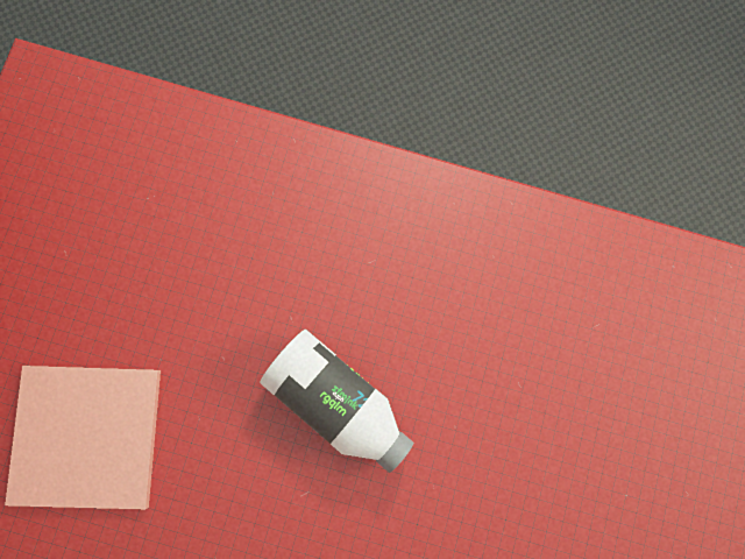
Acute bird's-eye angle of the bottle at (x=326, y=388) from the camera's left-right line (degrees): 40
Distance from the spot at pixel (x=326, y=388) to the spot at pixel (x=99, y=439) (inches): 7
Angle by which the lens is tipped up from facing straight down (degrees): 10
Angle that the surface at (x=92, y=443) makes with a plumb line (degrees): 90
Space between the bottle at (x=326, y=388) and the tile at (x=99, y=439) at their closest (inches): 3
